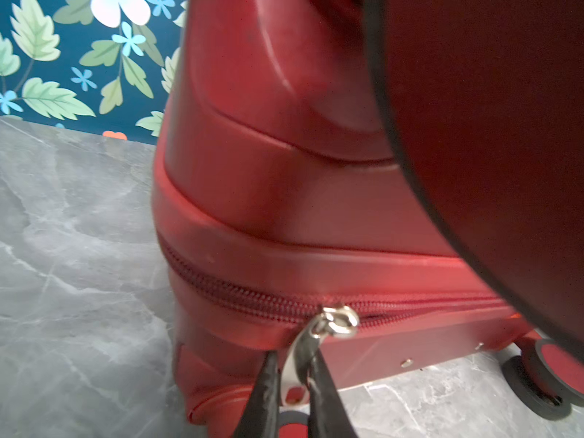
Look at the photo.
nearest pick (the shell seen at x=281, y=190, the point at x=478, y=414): shell seen at x=281, y=190
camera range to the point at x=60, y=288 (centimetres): 18.0
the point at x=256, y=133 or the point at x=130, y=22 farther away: point at x=130, y=22
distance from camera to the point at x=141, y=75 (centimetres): 36.4
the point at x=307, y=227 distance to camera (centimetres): 7.2
